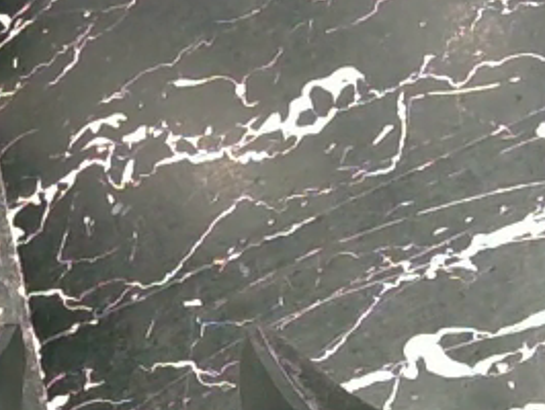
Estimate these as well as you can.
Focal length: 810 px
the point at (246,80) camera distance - 40.5 cm.
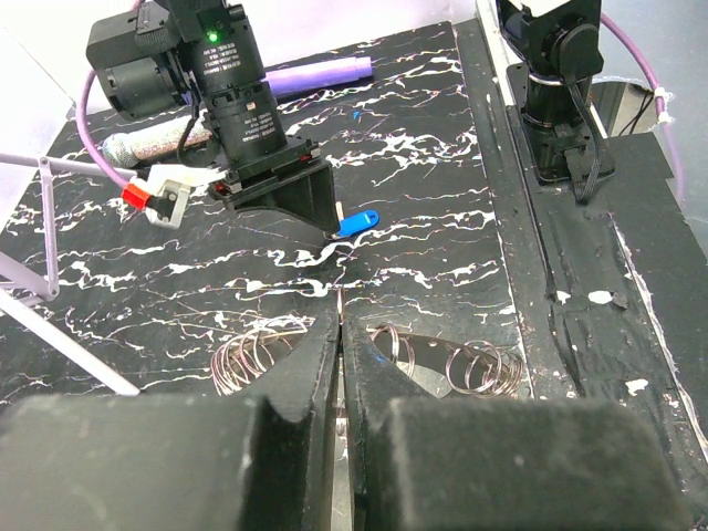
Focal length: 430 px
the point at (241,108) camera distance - 32.8 cm.
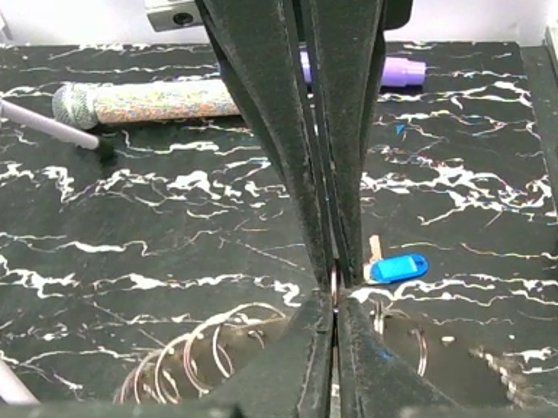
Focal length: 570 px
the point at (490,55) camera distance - 66.9 cm.
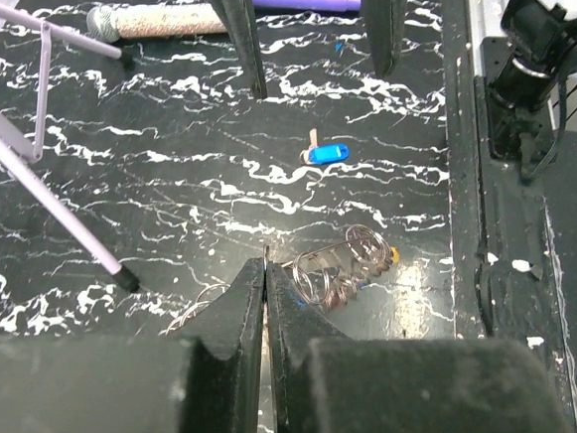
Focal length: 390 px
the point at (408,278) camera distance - 40.6 cm.
